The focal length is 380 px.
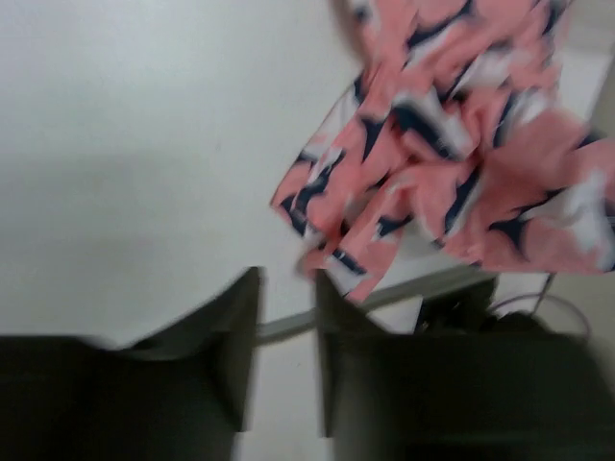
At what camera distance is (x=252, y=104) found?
0.311 m

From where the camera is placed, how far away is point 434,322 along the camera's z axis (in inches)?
23.62

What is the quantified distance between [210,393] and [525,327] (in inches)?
22.71

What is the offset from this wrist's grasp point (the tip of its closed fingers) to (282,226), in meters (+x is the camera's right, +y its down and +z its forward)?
(-0.013, -0.025, 0.231)

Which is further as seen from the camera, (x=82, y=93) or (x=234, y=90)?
(x=234, y=90)

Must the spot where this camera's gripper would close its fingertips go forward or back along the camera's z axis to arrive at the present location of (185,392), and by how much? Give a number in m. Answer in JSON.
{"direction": "back", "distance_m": 0.092}

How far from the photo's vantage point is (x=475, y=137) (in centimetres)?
39.0

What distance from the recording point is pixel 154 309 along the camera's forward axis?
0.346 meters

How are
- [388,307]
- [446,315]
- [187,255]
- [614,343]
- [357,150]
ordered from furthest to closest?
[614,343] > [446,315] > [388,307] > [357,150] > [187,255]

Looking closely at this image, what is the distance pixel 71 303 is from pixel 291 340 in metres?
0.241

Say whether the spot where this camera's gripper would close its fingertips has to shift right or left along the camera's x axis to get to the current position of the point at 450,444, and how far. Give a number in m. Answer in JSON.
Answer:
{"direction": "right", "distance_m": 0.017}

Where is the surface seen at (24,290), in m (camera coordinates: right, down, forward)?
(-0.209, 0.043, 0.282)

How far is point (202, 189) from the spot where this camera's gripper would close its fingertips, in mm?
196

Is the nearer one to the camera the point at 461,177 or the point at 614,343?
the point at 461,177

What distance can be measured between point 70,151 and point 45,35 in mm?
71

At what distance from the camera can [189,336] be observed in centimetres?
8.0

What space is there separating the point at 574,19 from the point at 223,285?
55.0cm

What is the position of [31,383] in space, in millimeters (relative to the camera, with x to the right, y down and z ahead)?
(-23, 13, 32)

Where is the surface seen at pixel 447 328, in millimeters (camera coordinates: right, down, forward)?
(239, 154, 611)

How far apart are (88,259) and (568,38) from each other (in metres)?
0.622

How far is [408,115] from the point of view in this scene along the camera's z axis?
37.5cm

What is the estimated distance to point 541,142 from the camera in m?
0.345

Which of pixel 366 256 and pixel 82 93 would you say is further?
pixel 366 256

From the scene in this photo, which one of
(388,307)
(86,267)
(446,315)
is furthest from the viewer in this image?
(446,315)

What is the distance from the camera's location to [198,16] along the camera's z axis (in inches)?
10.41

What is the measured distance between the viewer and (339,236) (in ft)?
1.358

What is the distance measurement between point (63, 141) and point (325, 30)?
221 mm
